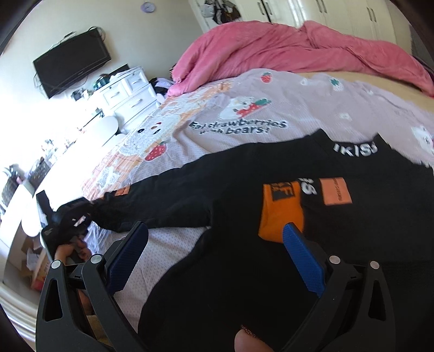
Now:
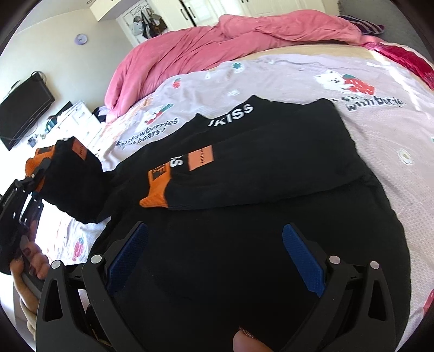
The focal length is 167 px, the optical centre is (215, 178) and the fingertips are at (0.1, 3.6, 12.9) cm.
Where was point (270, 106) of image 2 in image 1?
[391, 154]
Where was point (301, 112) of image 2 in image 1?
[419, 175]
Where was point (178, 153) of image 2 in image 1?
[304, 173]
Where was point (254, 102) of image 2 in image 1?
[378, 142]
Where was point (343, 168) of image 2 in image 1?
out of view
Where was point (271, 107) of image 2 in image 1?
[391, 154]
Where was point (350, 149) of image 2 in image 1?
out of view
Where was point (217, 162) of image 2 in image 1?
[356, 206]
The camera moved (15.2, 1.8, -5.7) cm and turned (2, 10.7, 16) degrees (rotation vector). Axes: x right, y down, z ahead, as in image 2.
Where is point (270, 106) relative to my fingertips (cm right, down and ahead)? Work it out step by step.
In image 1: (391, 154)
Lens distortion: too large to triangulate
Depth by eye ≈ 27.5 cm
Right of the camera ≈ 10.1 cm
Down from the camera ≈ -13.1 cm
From the fingertips = (right, down, depth) − fingertips = (10.1, -13.1, 27.5) − (0.1, 3.6, 12.9) = (10.0, -16.7, 14.6) cm
Between the fingers? no
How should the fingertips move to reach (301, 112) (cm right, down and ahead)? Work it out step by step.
In image 1: (419, 175)
Lens distortion: too large to triangulate
Depth by eye ≈ 22.9 cm
Right of the camera ≈ 14.0 cm
Down from the camera ≈ -10.6 cm
From the fingertips = (right, down, depth) − fingertips = (14.0, -10.6, 22.9) − (0.1, 3.6, 12.9) = (13.9, -14.2, 10.0) cm
Between the fingers? no
